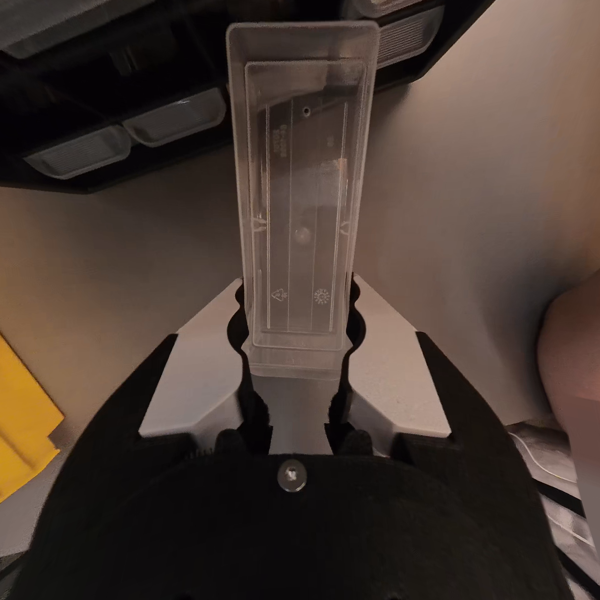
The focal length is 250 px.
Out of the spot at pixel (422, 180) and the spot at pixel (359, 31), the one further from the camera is the spot at pixel (422, 180).
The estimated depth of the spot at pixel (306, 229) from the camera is 5.5 inches.
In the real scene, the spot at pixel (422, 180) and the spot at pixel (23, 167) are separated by 10.3 inches, point to point.
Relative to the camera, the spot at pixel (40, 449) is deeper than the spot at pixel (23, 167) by 3.8 inches.
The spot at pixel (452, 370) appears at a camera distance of 3.0 inches.
